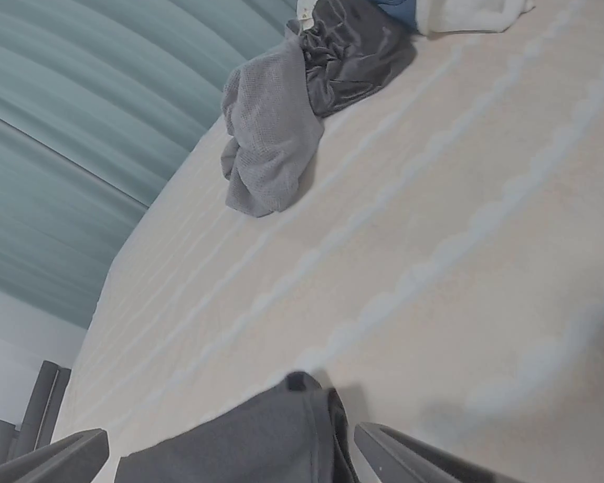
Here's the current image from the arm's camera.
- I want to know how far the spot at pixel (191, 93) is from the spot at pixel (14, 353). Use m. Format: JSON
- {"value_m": 2.452}
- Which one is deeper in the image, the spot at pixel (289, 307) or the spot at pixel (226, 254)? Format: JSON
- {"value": "spot at pixel (226, 254)"}
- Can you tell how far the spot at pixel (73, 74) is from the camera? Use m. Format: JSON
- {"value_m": 0.965}
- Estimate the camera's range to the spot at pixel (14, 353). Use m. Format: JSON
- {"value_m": 1.301}
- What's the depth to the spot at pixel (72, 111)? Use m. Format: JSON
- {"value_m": 1.056}
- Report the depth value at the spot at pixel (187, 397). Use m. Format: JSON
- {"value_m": 0.230}
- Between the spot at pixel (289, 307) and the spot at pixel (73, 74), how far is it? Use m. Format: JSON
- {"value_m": 1.599}
